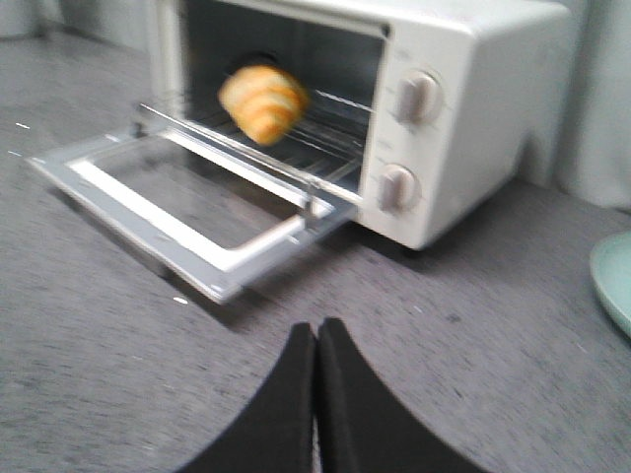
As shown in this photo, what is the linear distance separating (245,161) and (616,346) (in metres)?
0.368

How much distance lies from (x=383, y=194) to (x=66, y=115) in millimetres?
499

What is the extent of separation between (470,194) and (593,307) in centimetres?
13.8

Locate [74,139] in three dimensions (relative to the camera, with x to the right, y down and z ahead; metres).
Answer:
(-0.303, -0.107, 0.602)

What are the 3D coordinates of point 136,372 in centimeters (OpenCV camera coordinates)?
(-11.8, 9.5, 31.4)

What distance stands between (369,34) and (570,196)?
356mm

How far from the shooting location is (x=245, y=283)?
346 mm

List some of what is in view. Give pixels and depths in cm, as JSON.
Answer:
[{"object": "oven", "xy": [474, 118], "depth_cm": 37.1}]

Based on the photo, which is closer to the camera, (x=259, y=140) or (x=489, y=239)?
(x=259, y=140)

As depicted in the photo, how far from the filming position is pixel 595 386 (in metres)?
0.338

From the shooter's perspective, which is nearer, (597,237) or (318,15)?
(318,15)

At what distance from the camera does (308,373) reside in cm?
8.8

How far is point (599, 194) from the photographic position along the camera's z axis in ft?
1.934

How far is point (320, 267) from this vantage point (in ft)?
1.393

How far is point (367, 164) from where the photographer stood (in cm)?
40.6

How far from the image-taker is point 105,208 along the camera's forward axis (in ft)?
1.348

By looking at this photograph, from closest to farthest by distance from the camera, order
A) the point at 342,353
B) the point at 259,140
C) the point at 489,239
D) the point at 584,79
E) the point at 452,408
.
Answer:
the point at 342,353 → the point at 452,408 → the point at 259,140 → the point at 489,239 → the point at 584,79

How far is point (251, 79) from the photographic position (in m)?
0.467
